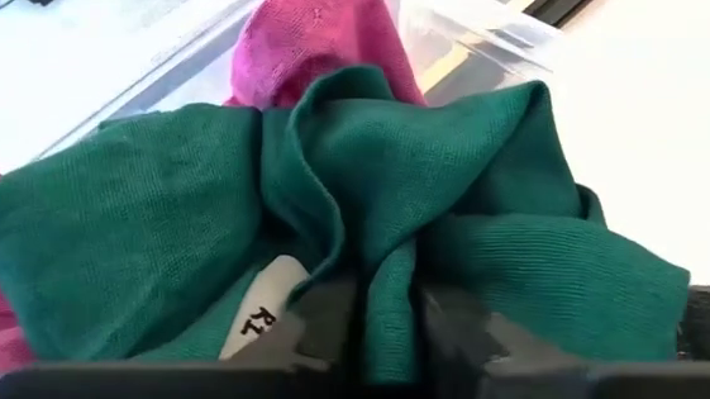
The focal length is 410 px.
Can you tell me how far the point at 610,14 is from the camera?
28.3 cm

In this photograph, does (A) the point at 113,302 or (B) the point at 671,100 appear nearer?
(A) the point at 113,302

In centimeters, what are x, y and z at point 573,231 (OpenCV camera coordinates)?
(4.5, 0.7, 8.5)

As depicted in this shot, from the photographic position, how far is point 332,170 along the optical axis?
9.5 centimetres

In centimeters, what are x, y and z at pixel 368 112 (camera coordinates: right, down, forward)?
(0.3, -2.0, 9.5)

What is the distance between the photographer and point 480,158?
8.8 centimetres

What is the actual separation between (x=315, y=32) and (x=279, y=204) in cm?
4.7

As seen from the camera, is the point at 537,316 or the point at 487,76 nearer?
the point at 537,316

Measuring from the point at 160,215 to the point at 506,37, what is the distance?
26.3cm

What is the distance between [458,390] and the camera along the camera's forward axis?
0.063 m

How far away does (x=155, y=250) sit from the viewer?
9.7 cm

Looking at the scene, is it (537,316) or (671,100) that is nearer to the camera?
(537,316)

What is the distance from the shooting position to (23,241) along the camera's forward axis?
0.313 feet

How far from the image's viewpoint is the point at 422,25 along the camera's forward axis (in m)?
0.304

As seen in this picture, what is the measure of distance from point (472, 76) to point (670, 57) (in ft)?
0.393

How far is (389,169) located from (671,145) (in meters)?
0.225

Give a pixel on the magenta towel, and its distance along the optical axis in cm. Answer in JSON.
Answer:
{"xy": [317, 41], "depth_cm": 10.9}

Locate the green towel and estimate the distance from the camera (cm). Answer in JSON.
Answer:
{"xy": [356, 231], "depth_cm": 9.3}

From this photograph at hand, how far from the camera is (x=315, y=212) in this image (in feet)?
0.310
